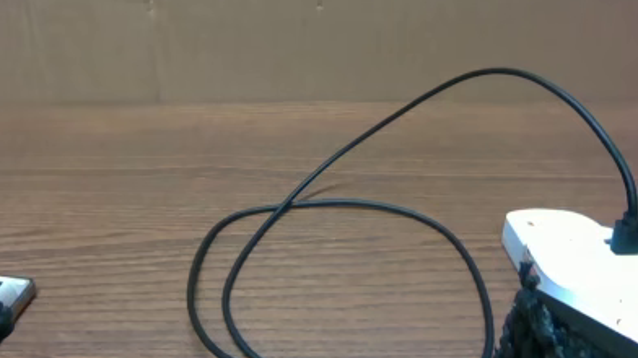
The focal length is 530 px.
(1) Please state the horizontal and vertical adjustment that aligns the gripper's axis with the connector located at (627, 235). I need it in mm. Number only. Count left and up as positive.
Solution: (-198, -100)
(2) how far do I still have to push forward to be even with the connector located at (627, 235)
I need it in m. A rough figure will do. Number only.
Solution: 0.16
